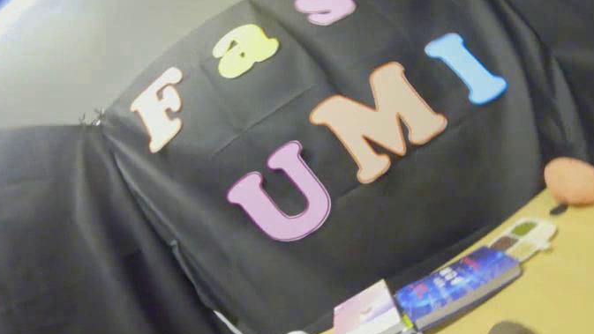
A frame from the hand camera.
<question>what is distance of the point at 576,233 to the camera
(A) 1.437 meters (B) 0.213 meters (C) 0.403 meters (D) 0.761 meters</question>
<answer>C</answer>
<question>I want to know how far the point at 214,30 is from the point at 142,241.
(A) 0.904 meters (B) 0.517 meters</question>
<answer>A</answer>
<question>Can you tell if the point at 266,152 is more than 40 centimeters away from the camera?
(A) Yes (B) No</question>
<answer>A</answer>
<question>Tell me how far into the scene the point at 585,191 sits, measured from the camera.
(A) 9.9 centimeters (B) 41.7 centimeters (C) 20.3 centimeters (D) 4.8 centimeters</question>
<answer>B</answer>
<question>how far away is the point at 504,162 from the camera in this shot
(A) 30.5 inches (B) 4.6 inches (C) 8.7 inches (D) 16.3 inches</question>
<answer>A</answer>
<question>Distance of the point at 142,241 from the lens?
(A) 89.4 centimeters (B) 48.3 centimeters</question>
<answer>A</answer>
